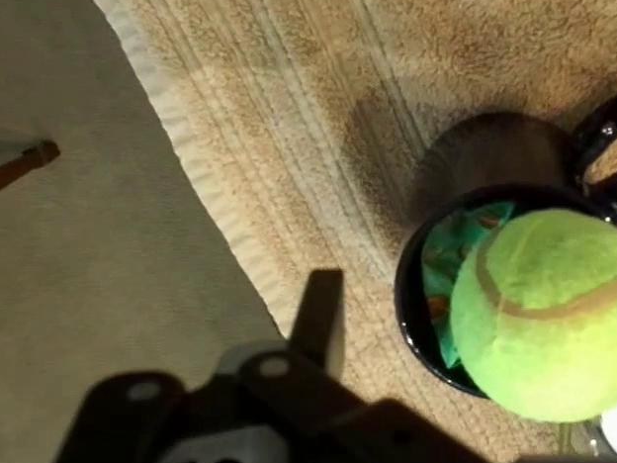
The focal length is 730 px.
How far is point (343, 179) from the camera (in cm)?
32.3
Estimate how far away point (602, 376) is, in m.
0.196
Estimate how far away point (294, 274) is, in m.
0.346
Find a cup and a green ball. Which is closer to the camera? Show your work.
Cup: at (506, 158), depth ≈ 25.5 cm
Green ball: at (559, 317), depth ≈ 19.2 cm
Compare the depths: 19.2 < 25.5
Answer: green ball
